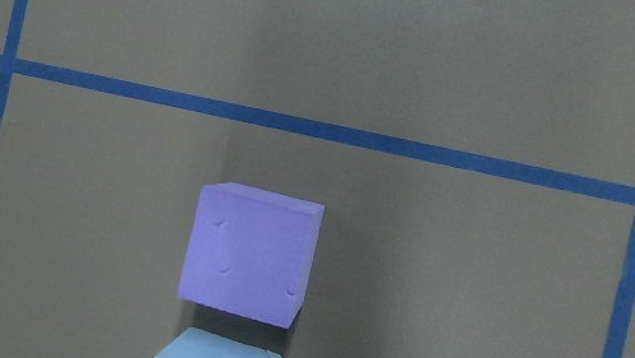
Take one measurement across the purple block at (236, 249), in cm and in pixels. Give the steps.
Actual span ≈ 6.4 cm
Edges: (189, 238), (309, 267)
Span in pixels = √((309 − 189)² + (267 − 238)²) = 123 px
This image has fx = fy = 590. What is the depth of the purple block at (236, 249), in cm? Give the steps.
Depth = focal length × actual span ÷ span in pixels = 590 × 6.4 ÷ 123 = 30.7 cm
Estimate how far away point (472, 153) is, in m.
0.344
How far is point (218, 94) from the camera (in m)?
0.370
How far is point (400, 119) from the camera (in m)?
0.351
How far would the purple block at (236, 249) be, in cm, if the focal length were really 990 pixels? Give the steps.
Depth = focal length × actual span ÷ span in pixels = 990 × 6.4 ÷ 123 = 51.5 cm
